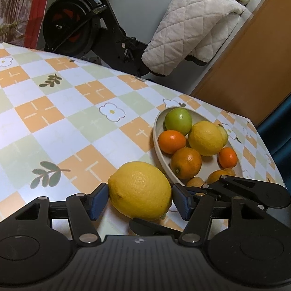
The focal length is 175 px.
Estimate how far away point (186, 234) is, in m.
0.06
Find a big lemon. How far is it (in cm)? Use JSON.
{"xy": [140, 190], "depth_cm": 13.9}
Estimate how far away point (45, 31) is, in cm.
89.9
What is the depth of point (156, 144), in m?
0.23
